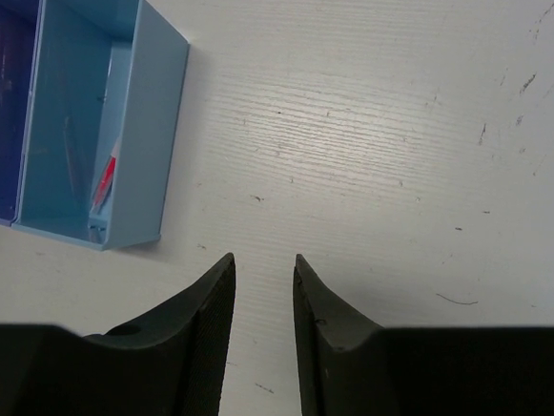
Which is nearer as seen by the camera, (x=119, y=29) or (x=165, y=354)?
(x=165, y=354)

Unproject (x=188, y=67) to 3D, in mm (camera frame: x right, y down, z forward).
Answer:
(-73, -115, 311)

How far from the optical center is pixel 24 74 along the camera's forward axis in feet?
1.077

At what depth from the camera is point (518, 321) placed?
258mm

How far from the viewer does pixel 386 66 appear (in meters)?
0.277

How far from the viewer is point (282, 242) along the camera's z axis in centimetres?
29.5

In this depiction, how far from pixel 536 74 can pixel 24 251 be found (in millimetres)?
446

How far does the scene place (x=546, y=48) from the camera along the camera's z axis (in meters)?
0.255

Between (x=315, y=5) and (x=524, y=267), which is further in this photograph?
(x=315, y=5)

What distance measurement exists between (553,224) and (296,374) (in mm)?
218

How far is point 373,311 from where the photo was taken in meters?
0.280

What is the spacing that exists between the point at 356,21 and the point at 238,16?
0.303ft

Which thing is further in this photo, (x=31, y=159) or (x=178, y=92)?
(x=178, y=92)

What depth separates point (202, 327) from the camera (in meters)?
0.089

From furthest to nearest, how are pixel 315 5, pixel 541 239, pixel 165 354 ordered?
pixel 315 5
pixel 541 239
pixel 165 354

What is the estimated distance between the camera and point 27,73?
13.03 inches

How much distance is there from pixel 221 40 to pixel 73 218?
0.190 meters

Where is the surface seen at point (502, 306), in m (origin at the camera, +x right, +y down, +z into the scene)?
(0.161, 0.071, 0.261)

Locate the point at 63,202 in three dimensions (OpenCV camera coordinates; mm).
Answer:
(-172, -4, 299)

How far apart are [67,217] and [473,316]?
0.325m

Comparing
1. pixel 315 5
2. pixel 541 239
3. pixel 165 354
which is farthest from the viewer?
pixel 315 5

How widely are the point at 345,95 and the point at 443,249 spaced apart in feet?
0.443

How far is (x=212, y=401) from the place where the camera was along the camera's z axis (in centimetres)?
10.4
